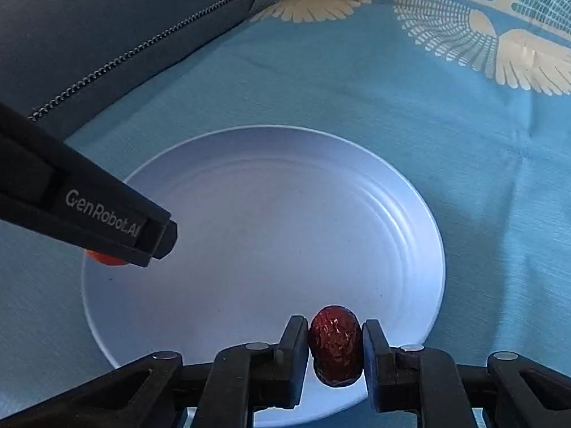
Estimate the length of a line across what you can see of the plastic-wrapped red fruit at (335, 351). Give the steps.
True size ≈ 2.6 cm
Edges: (332, 305), (338, 386)
Size in the image = √((338 − 332)² + (386 − 305)²) = 81 px
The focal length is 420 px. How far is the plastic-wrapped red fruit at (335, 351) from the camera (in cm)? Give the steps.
Depth = focal length × true size / size in the image = 420 × 2.6 / 81 = 13.5 cm
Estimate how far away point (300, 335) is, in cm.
11.9
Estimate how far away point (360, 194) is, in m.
0.27
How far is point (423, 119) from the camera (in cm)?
34.3
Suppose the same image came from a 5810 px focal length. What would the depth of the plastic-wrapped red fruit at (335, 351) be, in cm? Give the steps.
Depth = focal length × true size / size in the image = 5810 × 2.6 / 81 = 186.5 cm
